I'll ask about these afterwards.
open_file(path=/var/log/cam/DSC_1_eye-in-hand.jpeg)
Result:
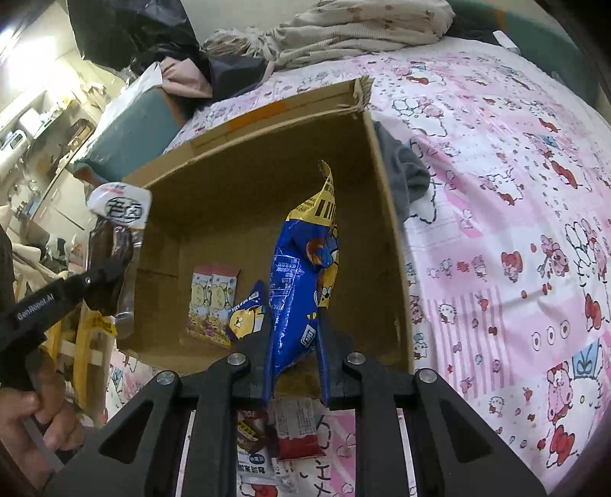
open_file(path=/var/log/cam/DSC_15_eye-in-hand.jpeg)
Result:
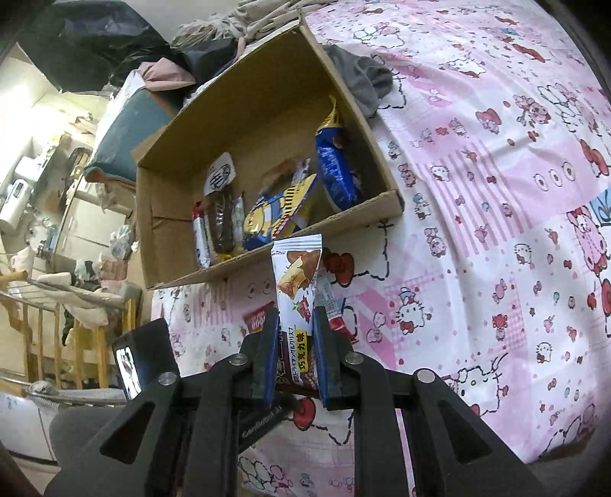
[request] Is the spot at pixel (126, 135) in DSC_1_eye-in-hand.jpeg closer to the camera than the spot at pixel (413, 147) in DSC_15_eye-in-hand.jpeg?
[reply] No
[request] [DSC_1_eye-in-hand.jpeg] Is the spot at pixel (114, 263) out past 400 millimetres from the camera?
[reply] No
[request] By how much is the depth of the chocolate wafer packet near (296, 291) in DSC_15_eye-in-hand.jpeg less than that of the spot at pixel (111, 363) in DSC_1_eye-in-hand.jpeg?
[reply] 204 millimetres
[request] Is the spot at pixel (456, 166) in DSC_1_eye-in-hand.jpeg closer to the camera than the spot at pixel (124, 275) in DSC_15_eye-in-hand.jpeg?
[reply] Yes
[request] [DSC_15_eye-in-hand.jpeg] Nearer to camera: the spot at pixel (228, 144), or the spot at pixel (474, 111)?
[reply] The spot at pixel (474, 111)
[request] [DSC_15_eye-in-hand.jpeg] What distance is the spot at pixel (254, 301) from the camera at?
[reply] About 265 millimetres
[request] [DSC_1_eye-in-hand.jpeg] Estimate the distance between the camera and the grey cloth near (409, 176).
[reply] About 231 millimetres
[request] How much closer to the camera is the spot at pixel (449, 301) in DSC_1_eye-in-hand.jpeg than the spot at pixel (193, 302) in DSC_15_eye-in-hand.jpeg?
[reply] 137 millimetres
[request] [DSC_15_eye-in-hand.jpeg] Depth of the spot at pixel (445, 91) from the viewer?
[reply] About 178 millimetres
